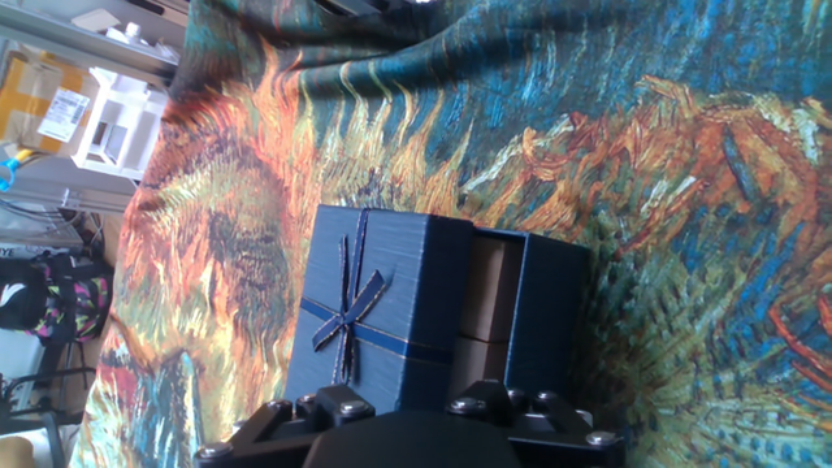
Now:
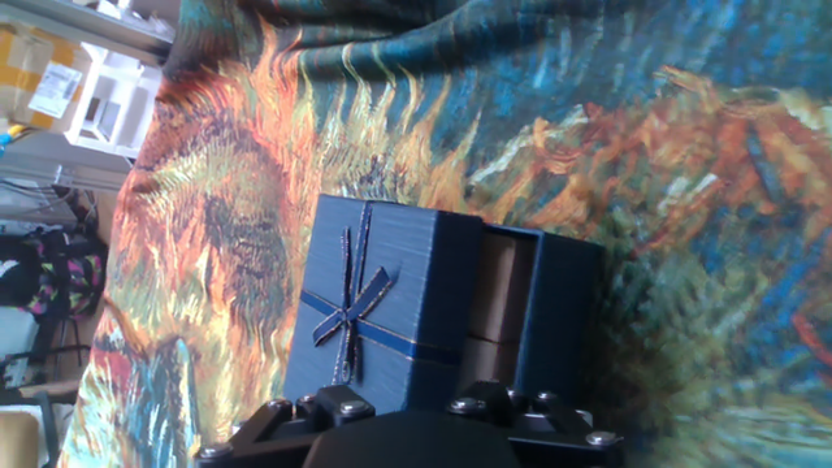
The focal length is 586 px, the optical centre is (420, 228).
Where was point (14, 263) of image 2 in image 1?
[21, 286]
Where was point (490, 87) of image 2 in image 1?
[481, 100]
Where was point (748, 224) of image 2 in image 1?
[725, 223]
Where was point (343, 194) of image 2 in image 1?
[342, 205]
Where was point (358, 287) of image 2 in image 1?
[354, 292]
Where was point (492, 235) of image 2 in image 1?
[481, 239]
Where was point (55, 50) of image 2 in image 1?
[64, 76]
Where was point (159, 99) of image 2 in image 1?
[164, 119]
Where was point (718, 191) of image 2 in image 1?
[696, 192]
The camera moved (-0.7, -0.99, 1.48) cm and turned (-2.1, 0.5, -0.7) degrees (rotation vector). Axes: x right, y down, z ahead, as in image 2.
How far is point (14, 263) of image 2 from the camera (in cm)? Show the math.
In image 1: (21, 286)
Lens distortion: small
Without the rotation = (21, 286) rotated by (2.1, -0.5, 0.7) degrees = (14, 260)
Parallax in y = 260 - 263 = -3 px, too small to triangulate
Estimated depth: about 238.1 cm
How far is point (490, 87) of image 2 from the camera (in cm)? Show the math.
In image 1: (481, 100)
Lens distortion: small
Without the rotation = (481, 100) rotated by (2.1, -0.5, 0.7) degrees = (478, 78)
Parallax in x = 478 - 490 = -12 px
Pixels from centre = 478 - 420 = 58 px
Depth = (focal length * move right - pixels from centre * move ahead) / parallax = (586 * (-0.7) - 58 * 1.48) / (-12) = (-410.2 - 85.84) / (-12) = -496.04 / (-12) = 41.3 cm
